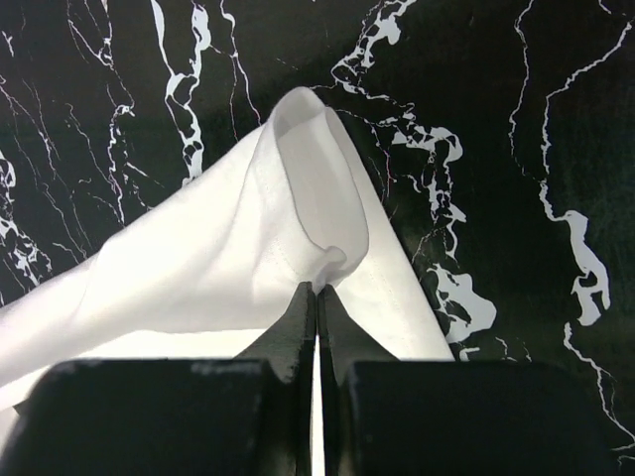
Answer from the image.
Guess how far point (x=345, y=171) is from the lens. 18.3 centimeters
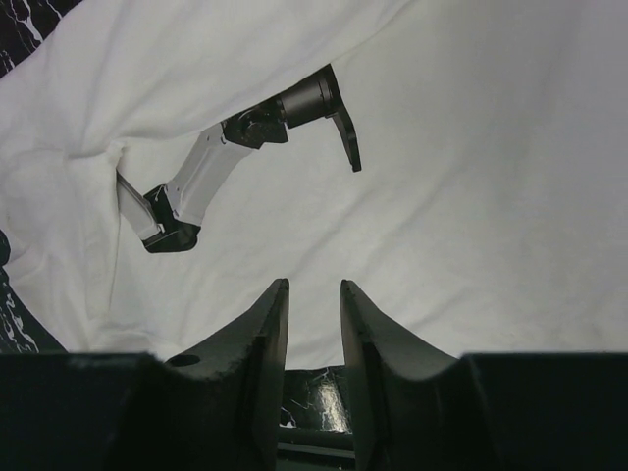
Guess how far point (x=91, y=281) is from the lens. 42.3 centimeters
